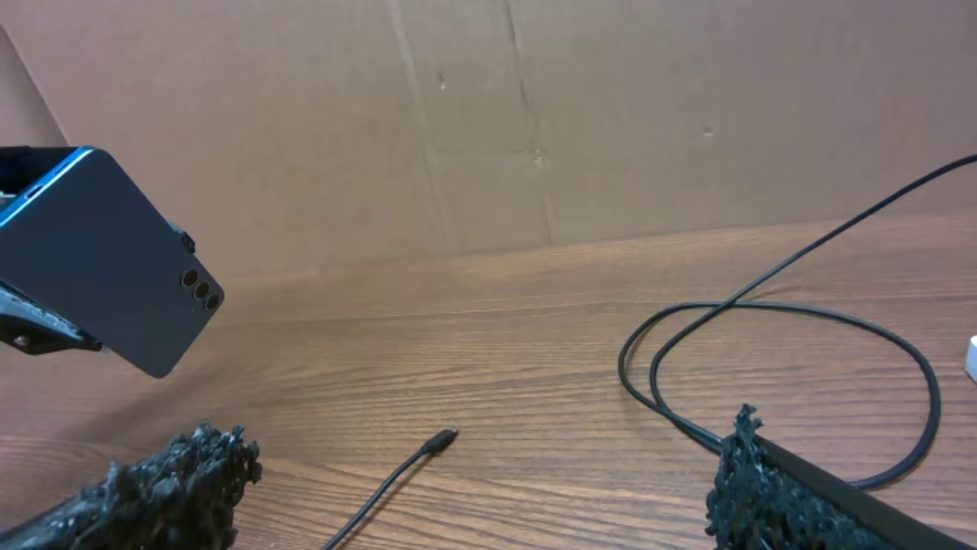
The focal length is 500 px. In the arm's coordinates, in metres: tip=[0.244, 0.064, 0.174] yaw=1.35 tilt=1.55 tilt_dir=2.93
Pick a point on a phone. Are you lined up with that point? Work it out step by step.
Phone: at (99, 262)
Going straight down, the gripper lands: below the picture
Gap right in the picture: about -0.219 m
Gap up in the picture: about 0.176 m
Picture right, in the arm's axes = (cos(yaw), sin(yaw)) = (cos(1.35), sin(1.35)) = (0.219, 0.976)
Picture up, in the arm's axes = (-sin(yaw), cos(yaw)) = (-0.976, 0.219)
Move = gap right * picture right + gap up * picture up = -0.219 * (0.219, 0.976) + 0.176 * (-0.976, 0.219) = (-0.220, -0.175) m
Goal = tip + move = (0.244, 0.064) + (-0.220, -0.175) = (0.024, -0.111) m
Distance to move = sqrt((-0.220)^2 + (-0.175)^2) = 0.281 m
Lined up (within 0.02 m)? 0.281 >= 0.02, so no
